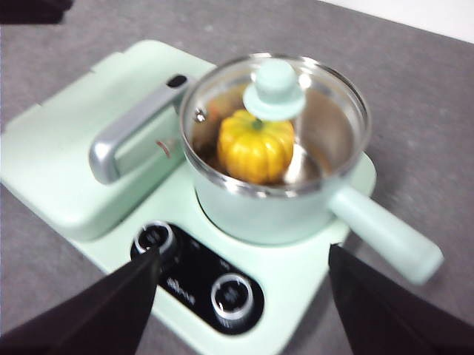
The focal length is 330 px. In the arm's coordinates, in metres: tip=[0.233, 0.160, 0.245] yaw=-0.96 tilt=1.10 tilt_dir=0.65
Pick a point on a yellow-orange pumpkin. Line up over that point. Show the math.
Yellow-orange pumpkin: pixel (255, 146)
Where the gripper would land: below the image
Error right in the image ≈ 0.003 m
Error up in the image ≈ 0.170 m
Image right, in the arm's axes = (cos(yaw), sin(yaw)) = (cos(-0.96), sin(-0.96)) = (0.574, -0.819)
Image up, in the arm's axes = (-sin(yaw), cos(yaw)) = (0.819, 0.574)
Move = error right * image right + error up * image up = 0.003 * (0.574, -0.819) + 0.170 * (0.819, 0.574) = (0.141, 0.095) m
New position = tip + move = (0.233, 0.160) + (0.141, 0.095) = (0.374, 0.255) m
Distance to move = sqrt(0.141^2 + 0.095^2) = 0.170 m
Lined up to begin with (within 0.02 m)? 0.170 >= 0.02, so no
